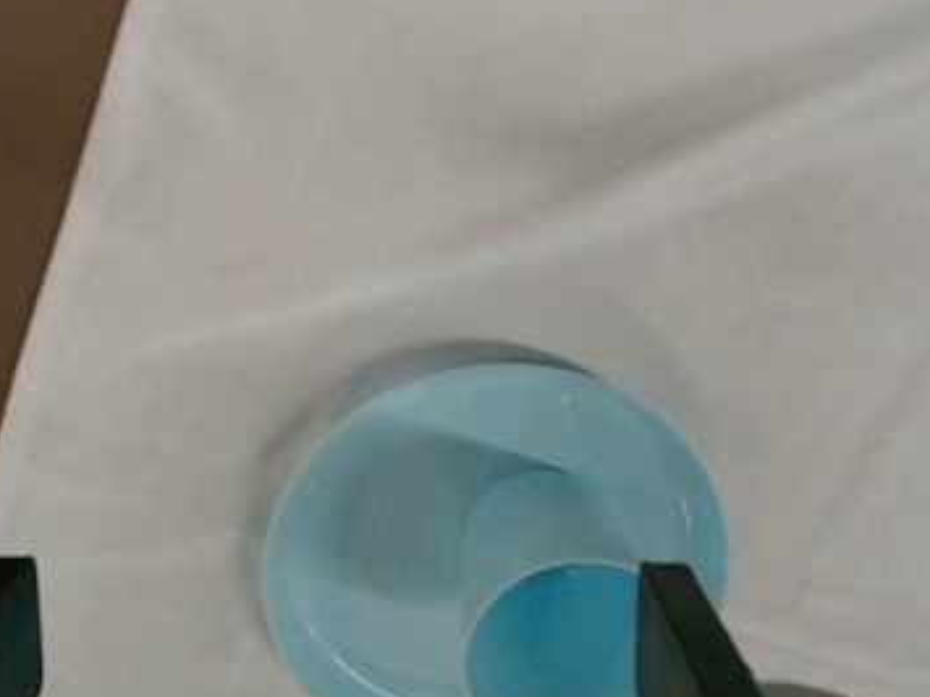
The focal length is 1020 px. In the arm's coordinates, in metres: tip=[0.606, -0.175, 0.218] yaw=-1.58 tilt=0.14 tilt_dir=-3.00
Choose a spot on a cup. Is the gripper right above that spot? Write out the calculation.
Cup: pixel (559, 622)
Spot straight below the gripper: (360, 261)
Error right in the image: about 0.071 m
Error up in the image: about -0.134 m
Image right, in the arm's axes = (cos(yaw), sin(yaw)) = (cos(-1.58), sin(-1.58)) = (-0.009, -1.000)
Image up, in the arm's axes = (-sin(yaw), cos(yaw)) = (1.000, -0.009)
Move = error right * image right + error up * image up = 0.071 * (-0.009, -1.000) + (-0.134) * (1.000, -0.009) = (-0.135, -0.070) m
New position = tip + move = (0.606, -0.175) + (-0.135, -0.070) = (0.471, -0.245) m
Distance to move = sqrt((-0.135)^2 + (-0.070)^2) = 0.152 m
Lined up (within 0.02 m)? 0.152 >= 0.02, so no
